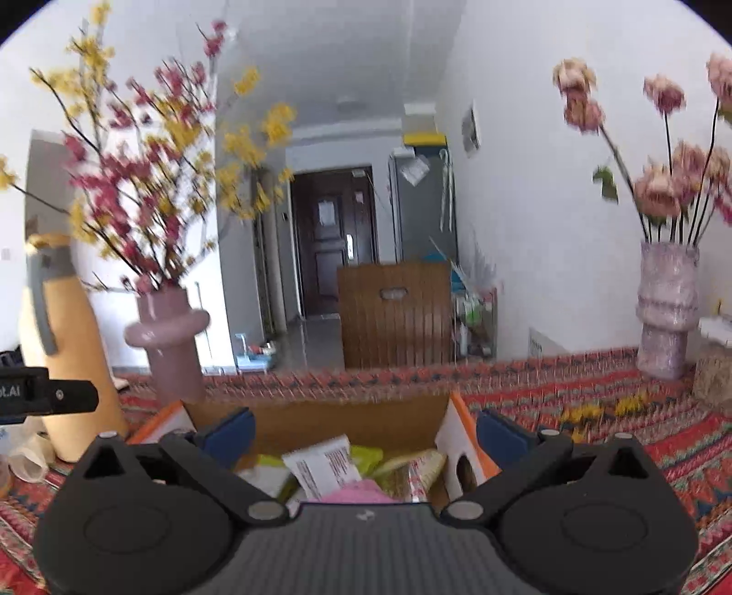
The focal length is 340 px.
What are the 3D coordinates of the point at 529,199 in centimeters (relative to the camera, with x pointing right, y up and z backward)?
(71.0, 57.3, -129.6)

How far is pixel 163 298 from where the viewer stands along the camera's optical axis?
1.433 feet

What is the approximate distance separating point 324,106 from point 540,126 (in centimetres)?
307.0

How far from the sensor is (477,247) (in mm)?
2259

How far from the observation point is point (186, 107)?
420 millimetres

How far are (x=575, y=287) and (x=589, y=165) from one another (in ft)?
1.370

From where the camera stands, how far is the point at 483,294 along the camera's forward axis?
6.464 ft

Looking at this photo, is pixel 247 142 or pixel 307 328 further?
pixel 307 328

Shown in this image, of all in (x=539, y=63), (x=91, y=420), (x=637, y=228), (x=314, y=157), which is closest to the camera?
(x=91, y=420)

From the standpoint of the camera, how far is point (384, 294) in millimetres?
1154

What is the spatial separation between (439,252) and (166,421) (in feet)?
9.286

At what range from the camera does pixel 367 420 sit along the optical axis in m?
0.359

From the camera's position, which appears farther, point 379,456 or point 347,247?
point 347,247

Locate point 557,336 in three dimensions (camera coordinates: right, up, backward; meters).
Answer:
(0.731, -0.022, -1.166)

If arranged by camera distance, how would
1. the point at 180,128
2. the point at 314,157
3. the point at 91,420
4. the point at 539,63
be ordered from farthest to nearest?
the point at 314,157 > the point at 539,63 > the point at 91,420 > the point at 180,128

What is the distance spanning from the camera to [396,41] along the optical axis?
1.922m

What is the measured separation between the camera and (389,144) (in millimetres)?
4102

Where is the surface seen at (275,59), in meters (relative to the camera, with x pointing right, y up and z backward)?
(-0.781, 2.298, -2.126)

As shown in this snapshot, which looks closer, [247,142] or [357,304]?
[247,142]

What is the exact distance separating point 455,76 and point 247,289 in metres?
2.656

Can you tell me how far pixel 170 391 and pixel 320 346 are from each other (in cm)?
299.9

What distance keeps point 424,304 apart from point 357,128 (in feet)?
11.920

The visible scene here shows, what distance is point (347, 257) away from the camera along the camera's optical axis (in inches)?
183.46
